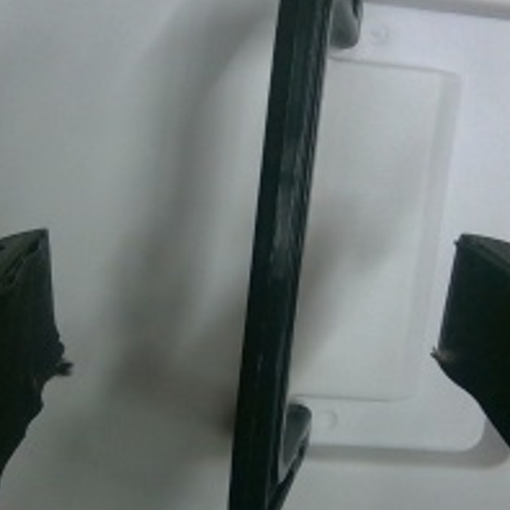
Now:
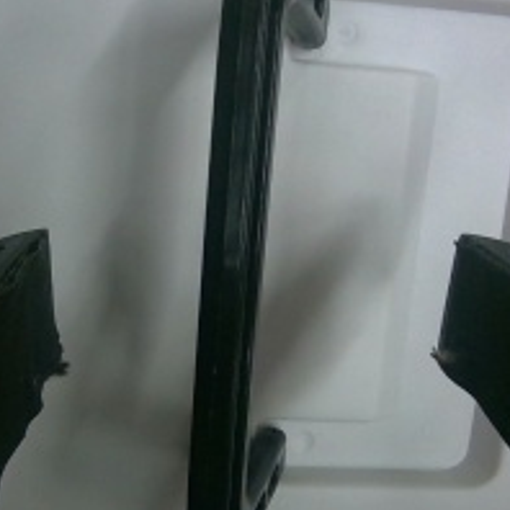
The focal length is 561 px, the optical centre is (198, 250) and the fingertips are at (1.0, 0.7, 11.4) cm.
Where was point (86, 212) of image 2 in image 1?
[127, 197]
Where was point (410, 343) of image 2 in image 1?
[428, 332]
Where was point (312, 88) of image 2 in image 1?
[344, 85]
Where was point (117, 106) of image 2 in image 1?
[159, 98]
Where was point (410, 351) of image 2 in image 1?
[428, 339]
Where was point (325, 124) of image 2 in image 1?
[353, 121]
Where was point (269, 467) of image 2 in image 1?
[296, 441]
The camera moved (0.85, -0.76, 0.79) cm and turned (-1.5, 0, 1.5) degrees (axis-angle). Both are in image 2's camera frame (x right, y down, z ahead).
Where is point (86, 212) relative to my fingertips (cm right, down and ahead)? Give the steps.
Match in image 1: (127, 197)
Lens distortion: small
With the camera's turn undone = (127, 197) rotated by (1.5, 0, -1.5) degrees = (125, 184)
Parallax in x = 125 - 86 = 39 px
Pixels from centre = 125 - 198 = -73 px
Depth = (focal length · move right - pixels from centre · move ahead) / parallax = (561 · 0.85 - (-73) · 0.79) / 39 = (476.85 - (-57.67)) / 39 = 534.52 / 39 = 13.7 cm
Right of the camera = (x - centre x) · depth / focal length = (86 - 198) · 13.7 / 561 = -2.7 cm
Down from the camera = (y - centre y) · depth / focal length = (212 - 250) · 13.7 / 561 = -0.9 cm
From the fingertips = (right, down, depth) - fingertips = (-2.7, -0.9, 13.7) - (1.0, 0.7, 11.4) = (-3.7, -1.6, 2.3) cm
Is that point where the fingertips would close? no
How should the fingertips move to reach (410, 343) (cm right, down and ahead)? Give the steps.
Match in image 1: (428, 332)
Lens distortion: small
With the camera's turn undone = (428, 332) rotated by (1.5, 0, -1.5) degrees = (429, 311)
Parallax in y = 311 - 343 = -32 px
Pixels from centre = 311 - 250 = 61 px
Depth = (focal length · move down - pixels from centre · move ahead) / parallax = (561 · (-0.76) - 61 · 0.79) / (-32) = (-426.36 - 48.19) / (-32) = -474.55 / (-32) = 14.8 cm
Right of the camera = (x - centre x) · depth / focal length = (410 - 198) · 14.8 / 561 = 5.6 cm
Down from the camera = (y - centre y) · depth / focal length = (343 - 250) · 14.8 / 561 = 2.5 cm
From the fingertips = (right, down, depth) - fingertips = (5.6, 2.5, 14.8) - (1.0, 0.7, 11.4) = (4.6, 1.8, 3.4) cm
Is that point where the fingertips would close? no
